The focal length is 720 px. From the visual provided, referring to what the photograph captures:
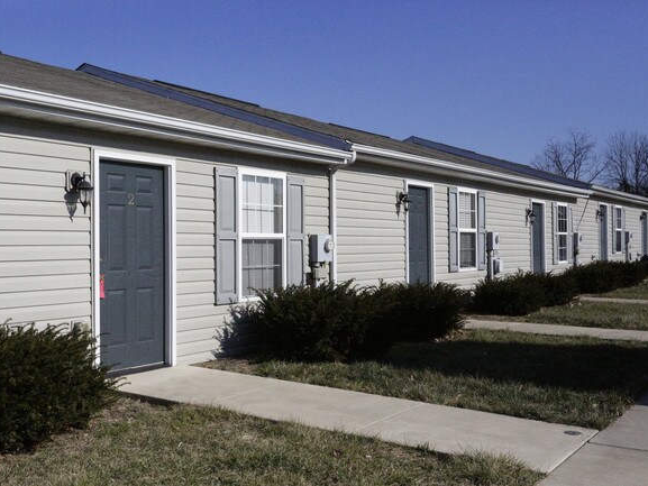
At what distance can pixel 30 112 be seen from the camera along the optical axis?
6.25 meters

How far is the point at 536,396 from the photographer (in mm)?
6257

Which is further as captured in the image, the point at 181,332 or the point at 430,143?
the point at 430,143

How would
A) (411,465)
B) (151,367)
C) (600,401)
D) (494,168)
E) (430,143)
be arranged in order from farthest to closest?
(430,143) > (494,168) > (151,367) > (600,401) > (411,465)

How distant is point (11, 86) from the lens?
5.97m

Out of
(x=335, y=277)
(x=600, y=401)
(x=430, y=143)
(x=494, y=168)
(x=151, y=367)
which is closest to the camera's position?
(x=600, y=401)

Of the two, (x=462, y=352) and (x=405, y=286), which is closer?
(x=462, y=352)

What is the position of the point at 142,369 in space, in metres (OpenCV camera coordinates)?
(-1.90, 1.32, 7.47)

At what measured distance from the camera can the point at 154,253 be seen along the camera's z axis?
7618mm

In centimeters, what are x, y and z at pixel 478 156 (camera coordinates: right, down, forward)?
(409, -228, 1890)

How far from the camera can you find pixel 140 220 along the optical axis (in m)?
7.46

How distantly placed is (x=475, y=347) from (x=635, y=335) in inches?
106

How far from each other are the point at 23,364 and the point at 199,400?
1.79 meters

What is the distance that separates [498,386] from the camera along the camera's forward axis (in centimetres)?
662

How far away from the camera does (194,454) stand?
476 cm

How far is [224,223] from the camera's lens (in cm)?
832

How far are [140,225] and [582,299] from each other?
11510mm

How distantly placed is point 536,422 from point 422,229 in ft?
23.7

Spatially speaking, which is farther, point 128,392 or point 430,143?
point 430,143

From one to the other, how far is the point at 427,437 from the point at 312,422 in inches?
36.8

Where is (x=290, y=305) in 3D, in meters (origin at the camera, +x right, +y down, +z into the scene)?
(-0.39, 0.72, 8.21)

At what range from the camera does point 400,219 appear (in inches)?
466

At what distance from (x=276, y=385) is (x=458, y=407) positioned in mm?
1834
